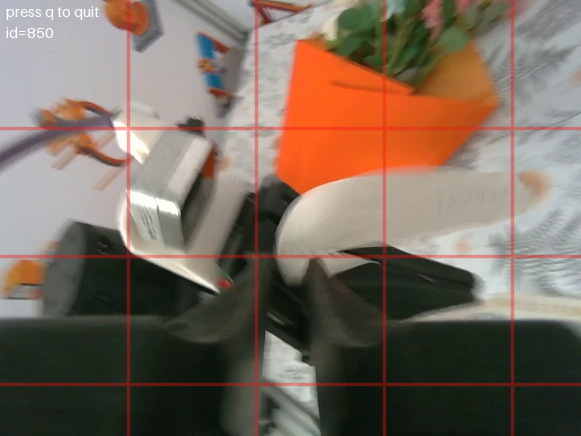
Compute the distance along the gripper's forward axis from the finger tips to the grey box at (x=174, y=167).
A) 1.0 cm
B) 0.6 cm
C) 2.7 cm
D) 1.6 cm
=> C) 2.7 cm
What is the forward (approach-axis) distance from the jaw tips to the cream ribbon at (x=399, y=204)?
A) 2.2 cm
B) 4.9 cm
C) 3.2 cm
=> C) 3.2 cm
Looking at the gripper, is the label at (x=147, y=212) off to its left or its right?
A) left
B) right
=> A) left
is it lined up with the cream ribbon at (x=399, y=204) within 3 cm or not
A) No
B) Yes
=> A) No
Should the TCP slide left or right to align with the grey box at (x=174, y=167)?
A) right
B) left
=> B) left
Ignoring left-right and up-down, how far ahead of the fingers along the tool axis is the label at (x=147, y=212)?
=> 1.8 cm.
